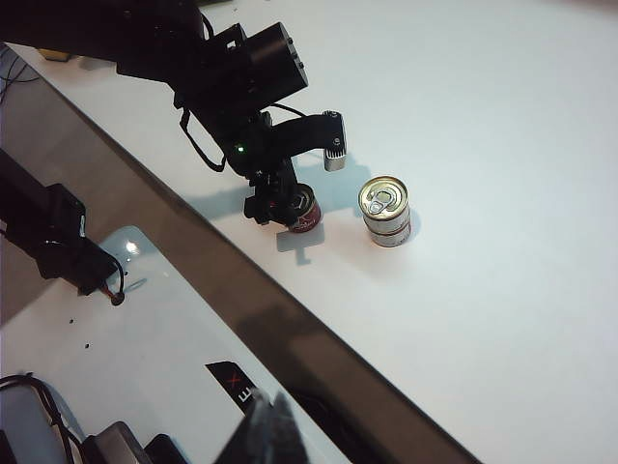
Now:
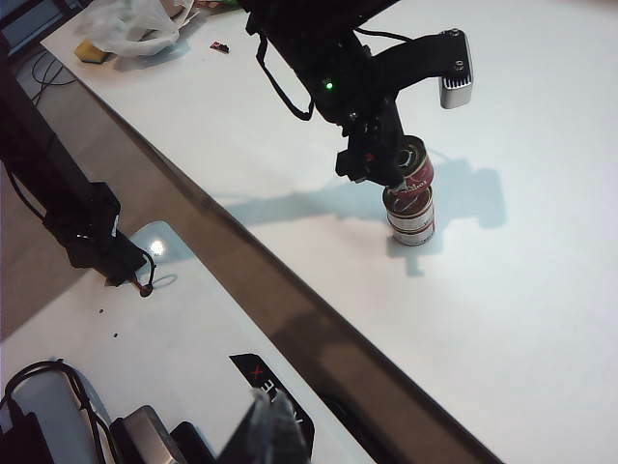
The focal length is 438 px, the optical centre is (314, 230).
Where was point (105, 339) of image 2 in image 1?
[76, 351]
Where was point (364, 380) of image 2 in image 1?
[345, 377]
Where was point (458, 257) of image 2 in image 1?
[434, 257]
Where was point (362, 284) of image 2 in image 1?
[339, 287]
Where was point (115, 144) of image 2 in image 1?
[85, 143]
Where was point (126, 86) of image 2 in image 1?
[92, 85]
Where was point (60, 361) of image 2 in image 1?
[29, 374]
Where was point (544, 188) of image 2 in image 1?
[517, 186]
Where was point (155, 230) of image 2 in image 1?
[126, 235]
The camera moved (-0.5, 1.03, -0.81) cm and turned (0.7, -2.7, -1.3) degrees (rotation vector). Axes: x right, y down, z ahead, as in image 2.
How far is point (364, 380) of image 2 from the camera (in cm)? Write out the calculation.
In image 1: (345, 377)
Lens distortion: small
With the camera's turn undone = (345, 377) rotated by (-0.7, 2.7, 1.3) degrees = (363, 385)
Shift in y = 385 - 380 = 5 px, too small to triangulate
Estimated depth ≈ 121.6 cm
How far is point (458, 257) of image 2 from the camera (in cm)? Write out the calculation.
In image 1: (434, 257)
Lens distortion: small
With the camera's turn undone = (434, 257) rotated by (-0.7, 2.7, 1.3) degrees = (456, 266)
Shift in y = 266 - 257 = 9 px, too small to triangulate
Estimated depth ≈ 50.7 cm
